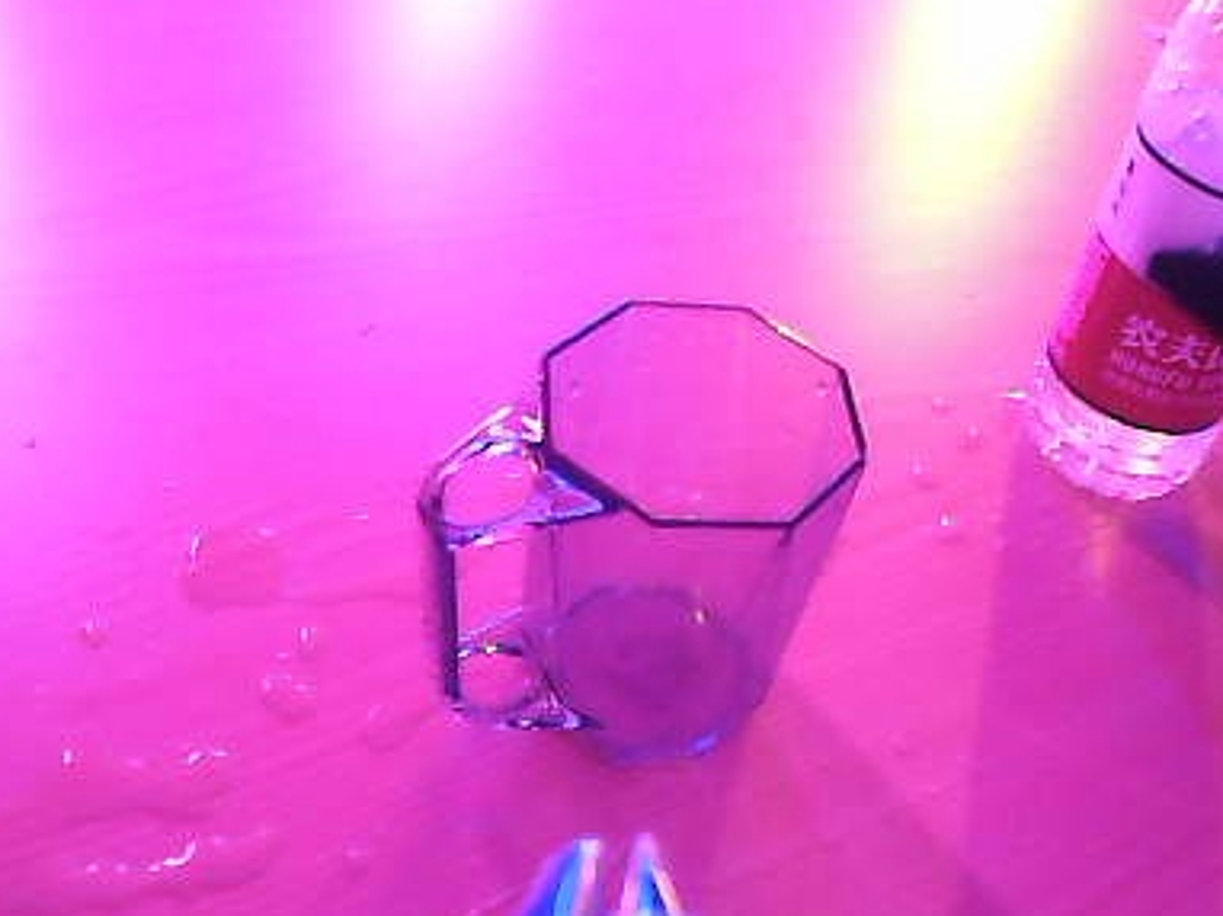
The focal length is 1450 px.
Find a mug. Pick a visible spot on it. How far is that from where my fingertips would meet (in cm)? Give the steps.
Where the fingertips would meet: at (611, 906), depth ≈ 9.5 cm
Mug: at (632, 526), depth ≈ 32.1 cm
Ahead = object depth - fingertip depth = 32.1 - 9.5 = 22.6 cm
Right of the fingertips ≈ -1.8 cm
Down from the fingertips ≈ 0.7 cm
Total distance = sqrt(ahead^2 + right^2 + down^2) = sqrt(22.6^2 + (-1.8)^2 + 0.7^2) = 22.7 cm
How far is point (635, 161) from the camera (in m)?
0.613
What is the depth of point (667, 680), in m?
0.364
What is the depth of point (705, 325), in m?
0.377
